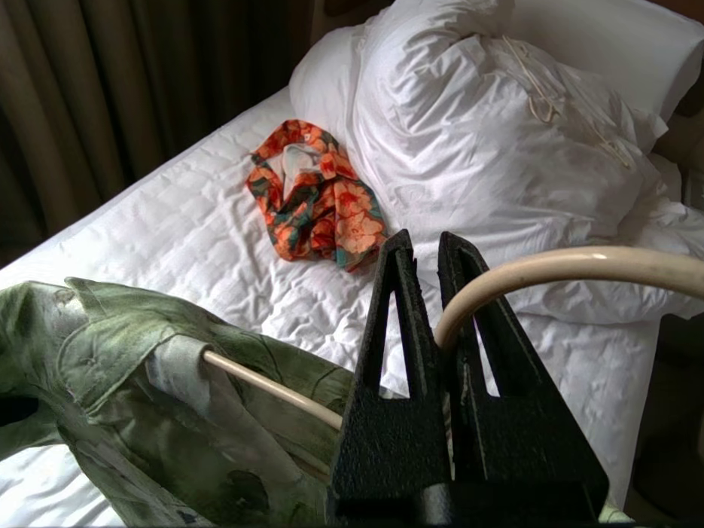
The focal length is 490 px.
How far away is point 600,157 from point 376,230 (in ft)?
1.630

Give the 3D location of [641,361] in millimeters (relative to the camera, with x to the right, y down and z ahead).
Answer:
(617, 209, 977)

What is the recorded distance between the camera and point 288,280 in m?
1.021

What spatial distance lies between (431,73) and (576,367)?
65.3 centimetres

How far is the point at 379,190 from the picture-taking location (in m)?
1.043

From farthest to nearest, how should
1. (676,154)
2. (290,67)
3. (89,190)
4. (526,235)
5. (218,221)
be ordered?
1. (290,67)
2. (89,190)
3. (676,154)
4. (218,221)
5. (526,235)

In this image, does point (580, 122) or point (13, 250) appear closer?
point (580, 122)

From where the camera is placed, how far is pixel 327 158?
1084mm

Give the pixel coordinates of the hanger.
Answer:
(586, 264)

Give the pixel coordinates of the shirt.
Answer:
[134, 370]

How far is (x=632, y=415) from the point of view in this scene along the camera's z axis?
901 millimetres

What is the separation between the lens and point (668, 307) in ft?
3.267

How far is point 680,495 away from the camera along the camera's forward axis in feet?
4.270

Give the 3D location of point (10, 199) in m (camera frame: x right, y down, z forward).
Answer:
(-1.134, -0.214, 1.703)

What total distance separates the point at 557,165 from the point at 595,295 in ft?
0.910

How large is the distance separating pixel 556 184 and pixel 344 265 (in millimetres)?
451

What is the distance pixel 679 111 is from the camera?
129.3cm

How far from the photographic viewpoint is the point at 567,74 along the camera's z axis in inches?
43.50

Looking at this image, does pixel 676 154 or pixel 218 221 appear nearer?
pixel 218 221
